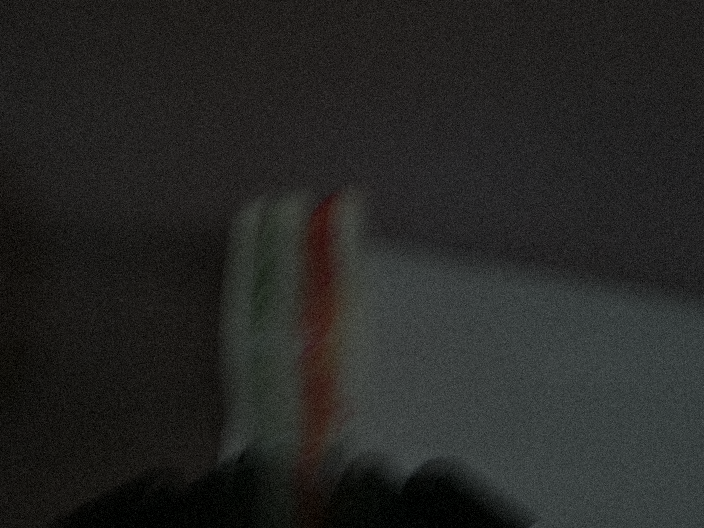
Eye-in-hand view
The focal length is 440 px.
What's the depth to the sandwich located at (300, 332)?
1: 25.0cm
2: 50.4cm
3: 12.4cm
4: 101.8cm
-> 3: 12.4cm
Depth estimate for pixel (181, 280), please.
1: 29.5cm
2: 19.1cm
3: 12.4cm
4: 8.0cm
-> 1: 29.5cm
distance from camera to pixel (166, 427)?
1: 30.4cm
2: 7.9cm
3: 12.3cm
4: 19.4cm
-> 1: 30.4cm
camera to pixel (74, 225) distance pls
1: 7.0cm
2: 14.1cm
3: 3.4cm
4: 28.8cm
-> 4: 28.8cm
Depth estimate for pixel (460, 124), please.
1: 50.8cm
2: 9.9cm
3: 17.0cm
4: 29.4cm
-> 4: 29.4cm
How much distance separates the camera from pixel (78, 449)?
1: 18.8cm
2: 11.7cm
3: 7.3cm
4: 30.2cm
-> 4: 30.2cm
